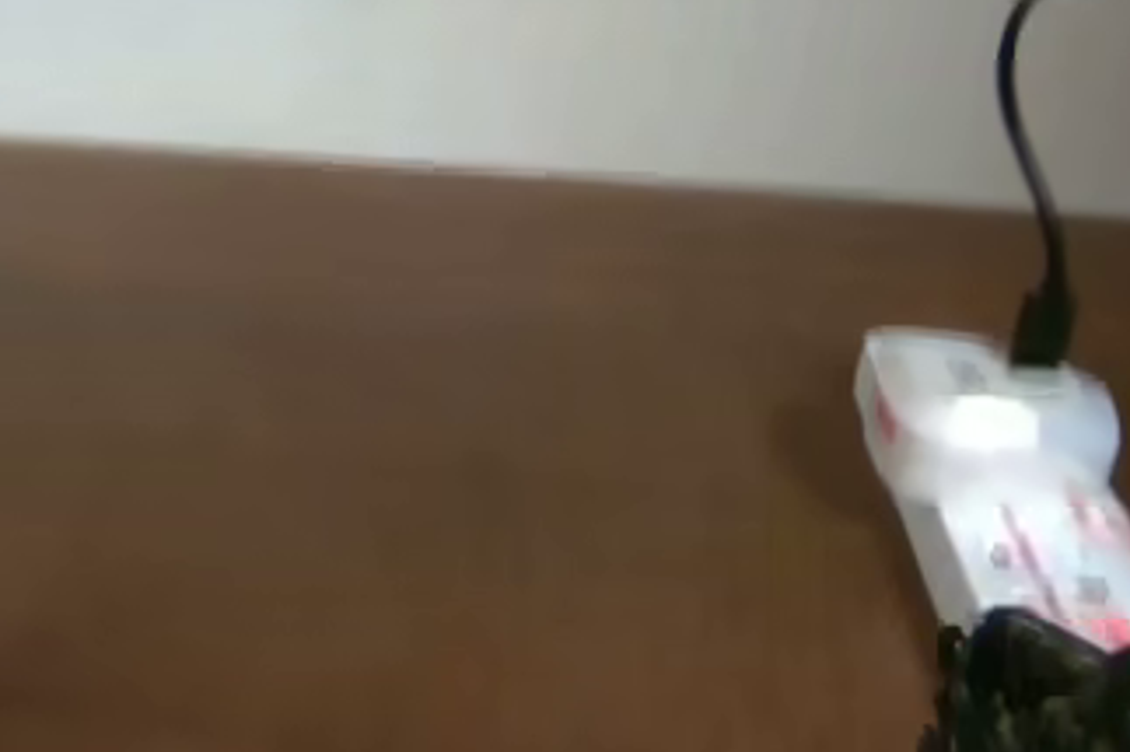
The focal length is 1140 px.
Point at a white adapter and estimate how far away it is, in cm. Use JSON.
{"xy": [988, 435], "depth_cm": 34.2}
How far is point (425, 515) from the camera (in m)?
0.379
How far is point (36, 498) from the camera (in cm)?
37.9
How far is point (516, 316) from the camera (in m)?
0.497
